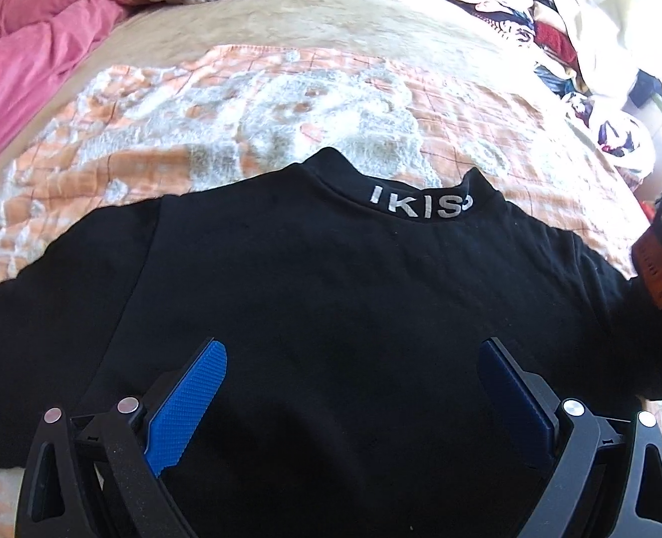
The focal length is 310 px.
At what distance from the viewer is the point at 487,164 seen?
284 mm

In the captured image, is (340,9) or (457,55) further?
(340,9)

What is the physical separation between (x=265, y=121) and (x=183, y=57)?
26.1 cm

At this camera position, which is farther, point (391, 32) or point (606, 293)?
point (391, 32)

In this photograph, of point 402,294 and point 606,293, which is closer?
point 402,294

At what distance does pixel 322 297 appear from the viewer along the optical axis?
175 mm

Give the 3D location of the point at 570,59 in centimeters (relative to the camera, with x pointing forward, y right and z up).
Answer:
(90.9, 117.7, 103.8)

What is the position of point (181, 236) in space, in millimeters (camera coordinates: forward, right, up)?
(174, -92, 19)

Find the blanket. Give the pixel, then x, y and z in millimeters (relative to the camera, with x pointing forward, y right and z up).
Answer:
(260,104), at (272, -73, 163)

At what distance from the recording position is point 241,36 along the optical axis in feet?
1.316

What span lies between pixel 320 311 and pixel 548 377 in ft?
0.551

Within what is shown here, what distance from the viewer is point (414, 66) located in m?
0.406

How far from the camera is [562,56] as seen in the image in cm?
91.5

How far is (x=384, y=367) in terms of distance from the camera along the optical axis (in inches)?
6.41

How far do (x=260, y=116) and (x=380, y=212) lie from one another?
154mm

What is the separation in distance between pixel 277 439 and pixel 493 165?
1.051ft

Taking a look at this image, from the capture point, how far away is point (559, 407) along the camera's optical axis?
61 mm

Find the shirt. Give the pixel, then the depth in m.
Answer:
[330, 319], 0.170 m

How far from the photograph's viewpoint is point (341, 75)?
0.333 metres
